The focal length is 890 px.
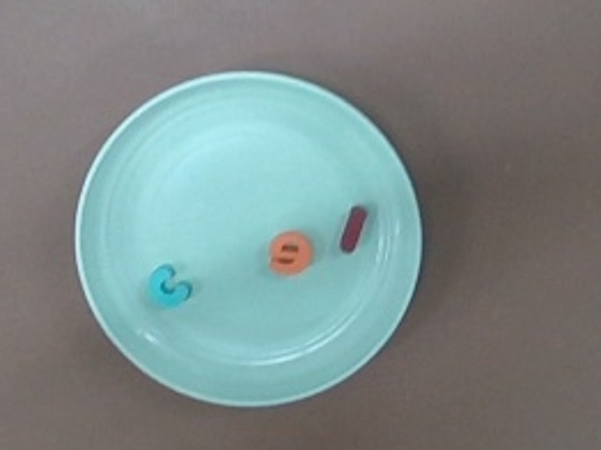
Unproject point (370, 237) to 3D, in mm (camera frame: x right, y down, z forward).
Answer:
(41, 7, 526)

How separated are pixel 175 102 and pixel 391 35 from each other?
5.07 inches

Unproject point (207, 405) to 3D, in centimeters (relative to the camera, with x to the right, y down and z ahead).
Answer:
(-5.8, 11.2, 55.8)

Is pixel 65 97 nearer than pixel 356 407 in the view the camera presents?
Yes

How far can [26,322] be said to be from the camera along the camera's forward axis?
1.777 ft

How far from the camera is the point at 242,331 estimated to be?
539 mm

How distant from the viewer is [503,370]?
55.7cm

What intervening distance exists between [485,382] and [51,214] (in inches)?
11.19

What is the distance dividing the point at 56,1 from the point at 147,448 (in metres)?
0.279

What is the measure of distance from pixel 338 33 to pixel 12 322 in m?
0.263

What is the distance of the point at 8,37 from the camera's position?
0.501 metres

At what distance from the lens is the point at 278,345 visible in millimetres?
540

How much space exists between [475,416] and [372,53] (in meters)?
0.235

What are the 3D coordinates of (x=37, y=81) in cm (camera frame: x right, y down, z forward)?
(-15.2, -8.3, 50.7)

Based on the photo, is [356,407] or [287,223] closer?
[287,223]

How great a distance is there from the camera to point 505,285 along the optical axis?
54.5 cm

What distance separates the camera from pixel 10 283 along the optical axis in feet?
1.757

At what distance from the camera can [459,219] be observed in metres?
0.534

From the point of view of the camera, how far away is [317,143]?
513 millimetres

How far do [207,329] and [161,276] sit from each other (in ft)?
0.141
